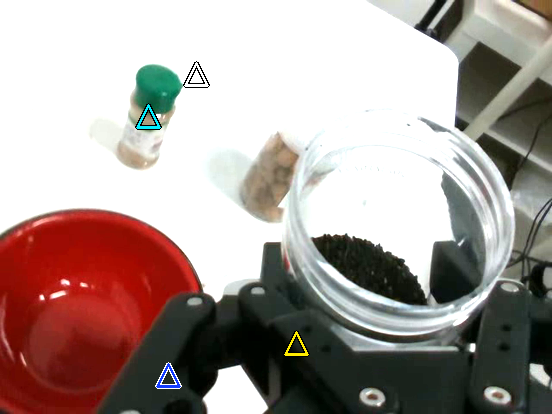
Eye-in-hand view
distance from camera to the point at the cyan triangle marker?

432 mm, roughly.

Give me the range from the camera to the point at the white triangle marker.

That's 587 mm.

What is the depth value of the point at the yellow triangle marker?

The camera is 109 mm from the point at the yellow triangle marker.

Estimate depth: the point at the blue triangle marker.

Roughly 108 mm.

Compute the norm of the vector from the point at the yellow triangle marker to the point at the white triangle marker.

517 mm

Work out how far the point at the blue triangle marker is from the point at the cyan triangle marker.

It's about 351 mm.

